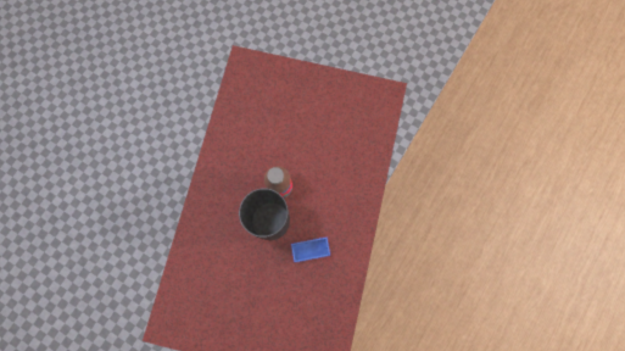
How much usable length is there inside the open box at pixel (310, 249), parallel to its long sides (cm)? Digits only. 7
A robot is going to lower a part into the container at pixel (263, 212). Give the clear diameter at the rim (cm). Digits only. 9
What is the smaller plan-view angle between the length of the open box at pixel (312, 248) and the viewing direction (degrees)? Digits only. 84
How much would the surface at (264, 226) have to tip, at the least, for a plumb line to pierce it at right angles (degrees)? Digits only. 0
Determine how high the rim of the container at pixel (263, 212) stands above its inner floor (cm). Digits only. 13
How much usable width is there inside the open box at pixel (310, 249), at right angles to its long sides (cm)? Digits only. 3
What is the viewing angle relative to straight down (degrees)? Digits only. 12
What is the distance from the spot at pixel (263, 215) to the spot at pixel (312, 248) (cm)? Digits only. 12
